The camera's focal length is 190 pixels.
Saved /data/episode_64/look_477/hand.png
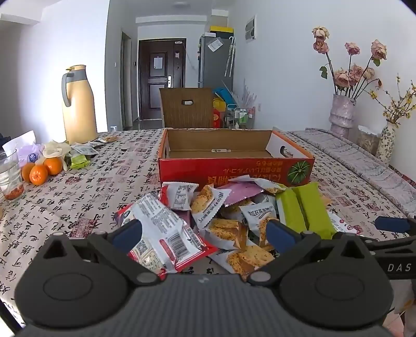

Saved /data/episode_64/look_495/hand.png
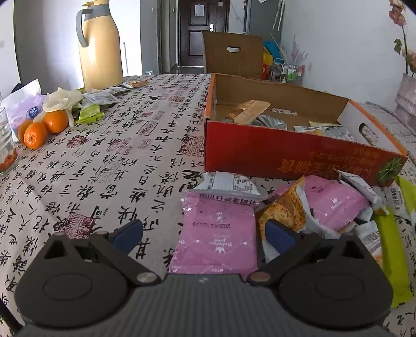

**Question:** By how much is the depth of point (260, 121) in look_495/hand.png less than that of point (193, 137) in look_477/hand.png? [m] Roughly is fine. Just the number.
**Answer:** 0.3

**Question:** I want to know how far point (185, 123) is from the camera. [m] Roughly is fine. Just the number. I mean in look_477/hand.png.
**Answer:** 1.3

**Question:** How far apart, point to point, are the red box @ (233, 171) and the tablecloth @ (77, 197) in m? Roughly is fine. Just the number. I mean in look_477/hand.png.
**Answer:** 0.3

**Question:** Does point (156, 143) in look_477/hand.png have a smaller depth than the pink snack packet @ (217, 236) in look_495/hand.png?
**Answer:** no

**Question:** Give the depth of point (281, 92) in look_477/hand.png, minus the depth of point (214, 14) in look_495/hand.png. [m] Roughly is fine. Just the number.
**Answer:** -1.8

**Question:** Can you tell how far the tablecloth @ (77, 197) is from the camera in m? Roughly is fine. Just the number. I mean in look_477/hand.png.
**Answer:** 0.3

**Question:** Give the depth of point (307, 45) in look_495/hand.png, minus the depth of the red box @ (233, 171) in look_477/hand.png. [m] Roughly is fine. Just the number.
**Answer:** 1.1

